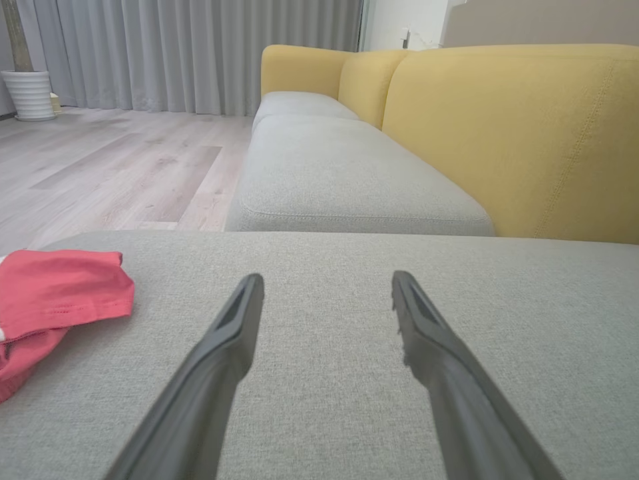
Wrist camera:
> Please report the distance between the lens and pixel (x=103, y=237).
43.9 centimeters
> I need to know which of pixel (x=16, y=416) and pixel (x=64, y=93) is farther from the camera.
pixel (x=64, y=93)
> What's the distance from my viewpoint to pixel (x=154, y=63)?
330.9 centimeters
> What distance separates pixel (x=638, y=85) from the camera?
52.5 centimeters
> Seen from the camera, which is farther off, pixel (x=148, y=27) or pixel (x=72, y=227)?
pixel (x=148, y=27)
